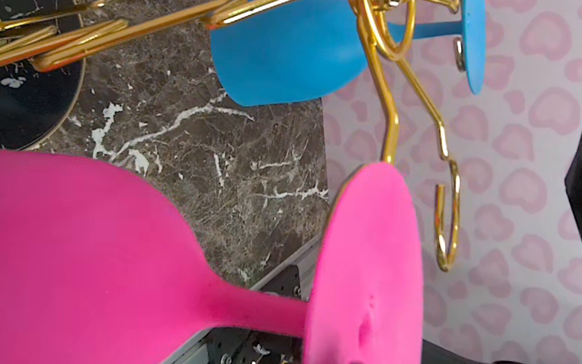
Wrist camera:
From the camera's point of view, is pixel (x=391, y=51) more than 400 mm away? No.
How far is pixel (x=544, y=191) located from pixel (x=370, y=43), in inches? About 27.1 in, straight-line.
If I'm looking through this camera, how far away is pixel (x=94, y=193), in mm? About 151 mm from the camera.
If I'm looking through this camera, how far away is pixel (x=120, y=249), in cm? The camera is 14.0 cm from pixel (x=120, y=249).
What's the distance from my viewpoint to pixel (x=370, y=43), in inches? It's roughly 6.1 in from the lens.
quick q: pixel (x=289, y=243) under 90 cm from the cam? Yes.
